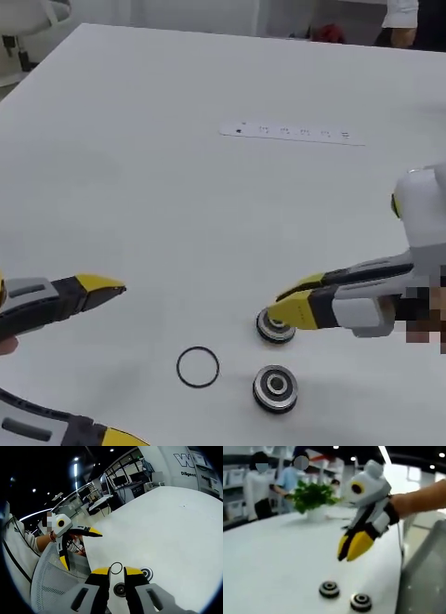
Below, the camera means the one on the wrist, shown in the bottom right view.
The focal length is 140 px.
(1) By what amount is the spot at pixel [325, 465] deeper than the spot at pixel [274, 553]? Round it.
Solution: approx. 318 cm
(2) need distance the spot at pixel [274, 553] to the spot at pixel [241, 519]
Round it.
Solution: approx. 199 cm
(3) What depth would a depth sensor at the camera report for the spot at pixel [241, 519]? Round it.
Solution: approx. 189 cm
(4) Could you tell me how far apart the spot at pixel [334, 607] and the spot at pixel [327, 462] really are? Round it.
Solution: approx. 404 cm
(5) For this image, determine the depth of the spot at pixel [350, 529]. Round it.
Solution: approx. 26 cm
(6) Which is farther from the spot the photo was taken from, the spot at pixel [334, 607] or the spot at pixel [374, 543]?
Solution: the spot at pixel [374, 543]
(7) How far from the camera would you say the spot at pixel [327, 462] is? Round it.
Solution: approx. 364 cm
